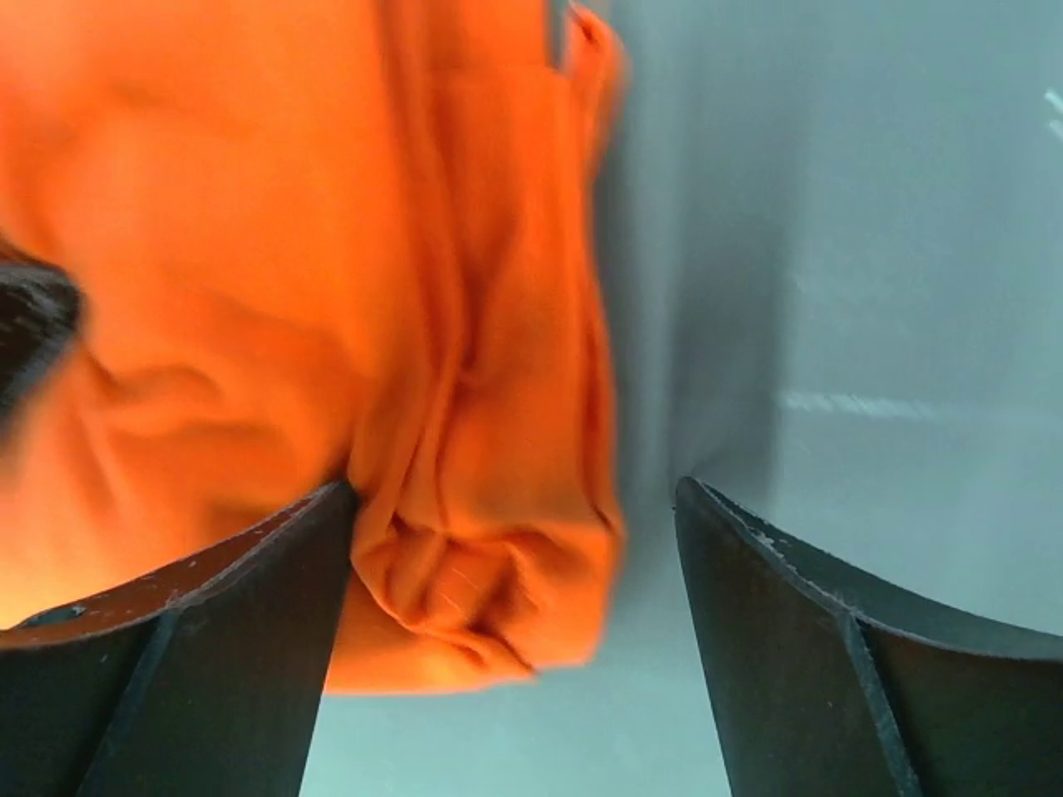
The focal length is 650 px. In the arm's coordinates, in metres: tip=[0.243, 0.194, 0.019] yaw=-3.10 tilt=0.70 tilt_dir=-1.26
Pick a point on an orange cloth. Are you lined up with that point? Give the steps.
Orange cloth: pixel (311, 206)
Where the gripper would land, going straight down: (515, 492)
Error right in the image ~ -0.035 m
Error up in the image ~ 0.062 m
Image right, in the arm's axes = (cos(yaw), sin(yaw)) = (cos(-3.10), sin(-3.10)) = (-0.999, -0.042)
Image up, in the arm's axes = (-sin(yaw), cos(yaw)) = (0.042, -0.999)
Move = error right * image right + error up * image up = -0.035 * (-0.999, -0.042) + 0.062 * (0.042, -0.999) = (0.038, -0.060) m
Goal = tip + move = (0.243, 0.194) + (0.038, -0.060) = (0.281, 0.134) m
Distance to move = sqrt(0.038**2 + (-0.060)**2) = 0.071 m
Lined up (within 0.02 m)? 0.071 >= 0.02, so no
